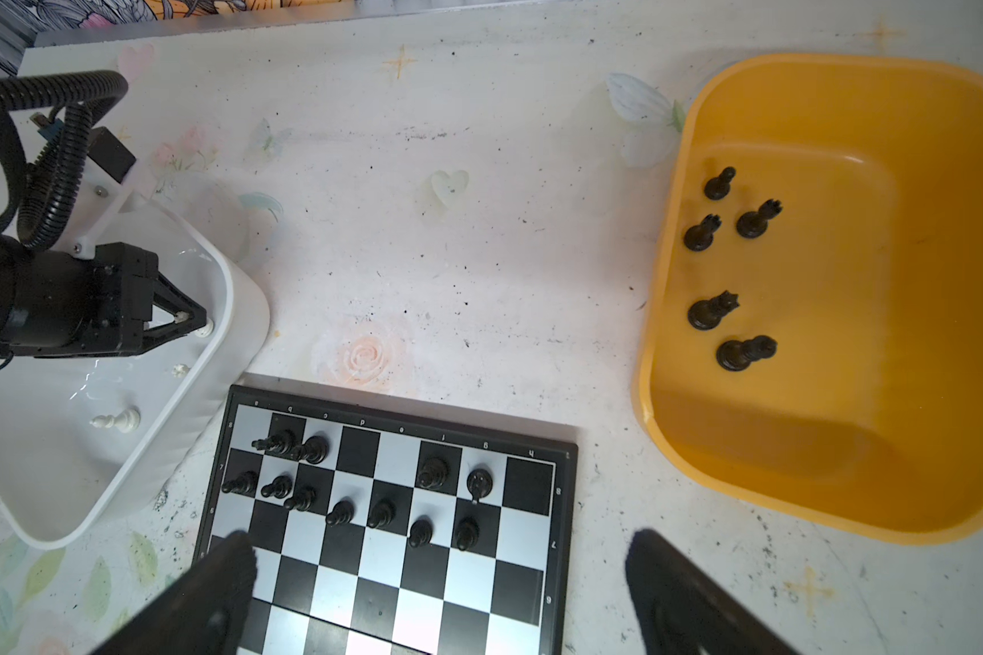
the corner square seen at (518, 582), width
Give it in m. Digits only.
0.031

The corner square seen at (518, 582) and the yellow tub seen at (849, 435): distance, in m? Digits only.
0.228

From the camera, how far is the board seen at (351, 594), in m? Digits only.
0.275

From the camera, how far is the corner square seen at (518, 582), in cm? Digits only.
25.4

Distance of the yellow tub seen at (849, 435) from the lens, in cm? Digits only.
24.2

